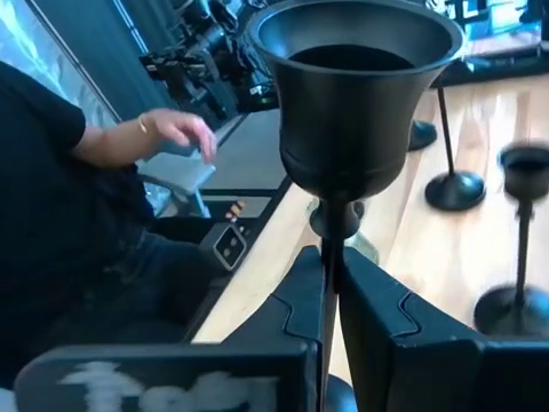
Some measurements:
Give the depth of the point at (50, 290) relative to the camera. roughly 0.700m
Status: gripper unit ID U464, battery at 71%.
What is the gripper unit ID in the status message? The gripper unit ID is U464.
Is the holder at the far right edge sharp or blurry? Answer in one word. Blurry
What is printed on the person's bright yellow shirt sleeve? The sleeve is black, not yellow.
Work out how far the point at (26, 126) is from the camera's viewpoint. roughly 0.673m
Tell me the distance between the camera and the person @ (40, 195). roughly 0.683m
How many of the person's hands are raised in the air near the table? One hand
